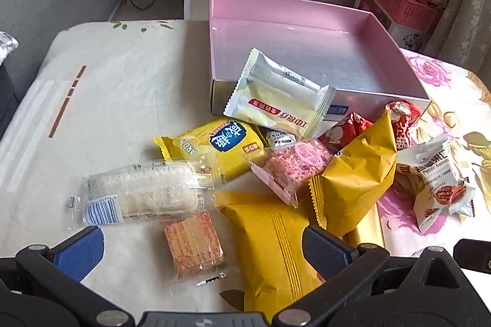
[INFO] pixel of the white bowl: No white bowl in view.
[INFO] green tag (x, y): Green tag not found.
[INFO] glossy white packet pixel: (x=282, y=98)
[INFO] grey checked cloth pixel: Not in the image.
